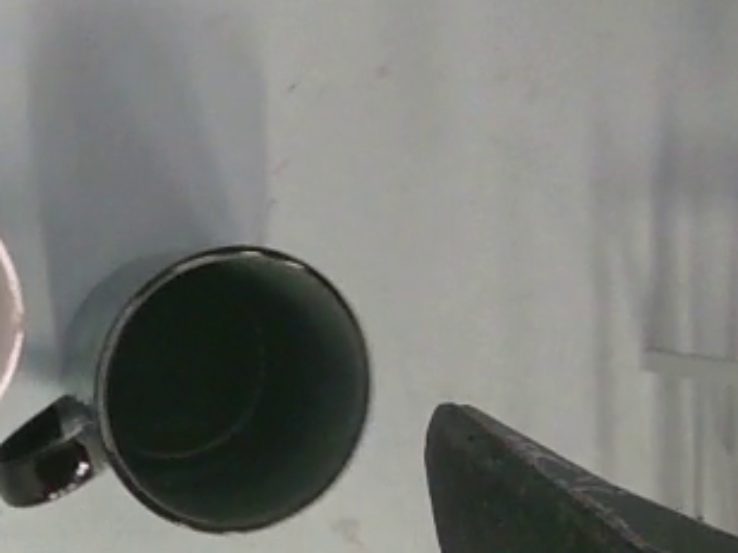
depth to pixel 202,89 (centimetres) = 39.9
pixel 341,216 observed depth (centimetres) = 42.7
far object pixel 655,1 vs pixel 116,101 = pixel 655,1
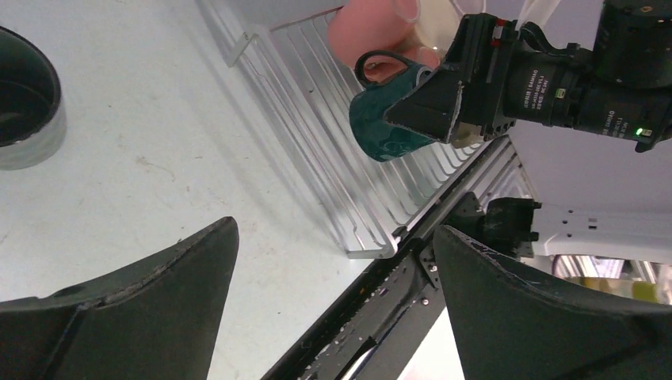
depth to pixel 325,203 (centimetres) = 46.3
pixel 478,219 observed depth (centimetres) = 54.4
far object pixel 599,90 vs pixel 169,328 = pixel 599,90
